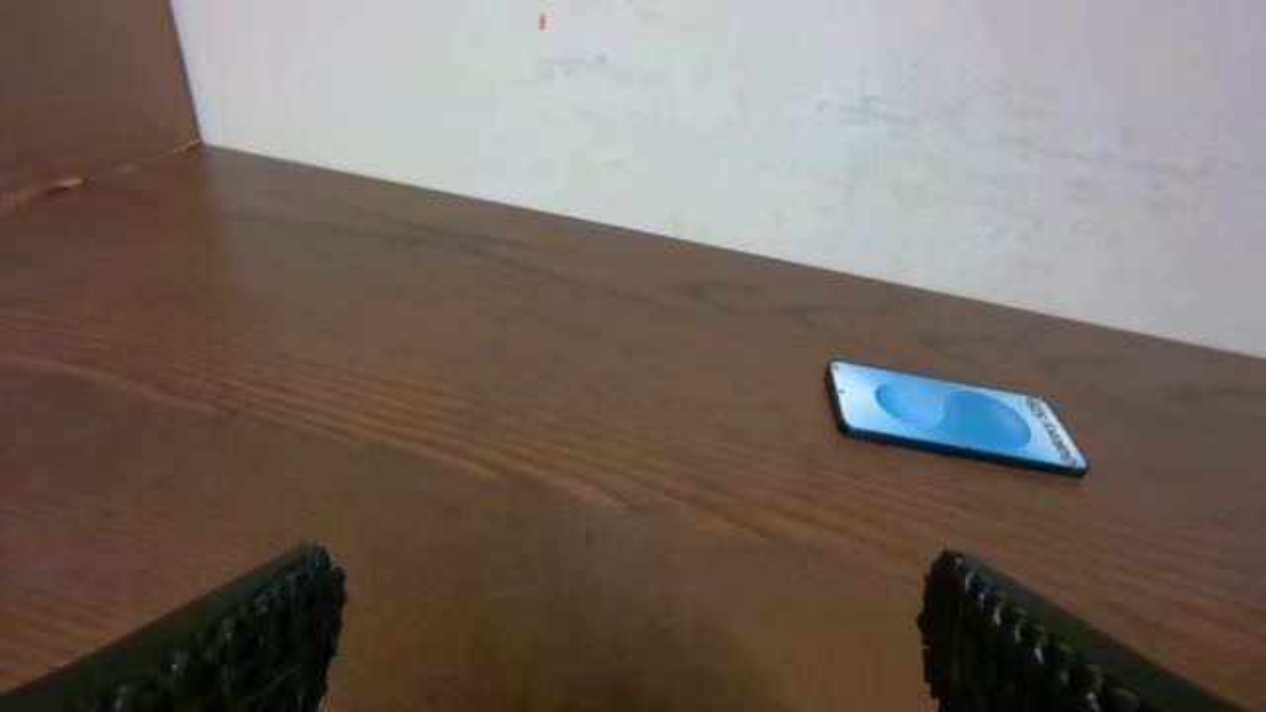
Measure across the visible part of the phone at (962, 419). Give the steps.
True size: about 15.5 cm
Edges: (829, 396), (1070, 439)
Apparent size = sqrt((1070 - 829)^2 + (439 - 396)^2) = 245 px
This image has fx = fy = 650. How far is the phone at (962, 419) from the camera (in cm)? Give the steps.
Distance from the camera = focal length * true size / apparent size = 650 * 15.5 / 245 = 41.1 cm
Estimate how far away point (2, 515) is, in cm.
26.4
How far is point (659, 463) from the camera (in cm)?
34.8
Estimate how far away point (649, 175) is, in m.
0.58
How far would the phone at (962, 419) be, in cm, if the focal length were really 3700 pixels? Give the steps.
Distance from the camera = focal length * true size / apparent size = 3700 * 15.5 / 245 = 234.1 cm
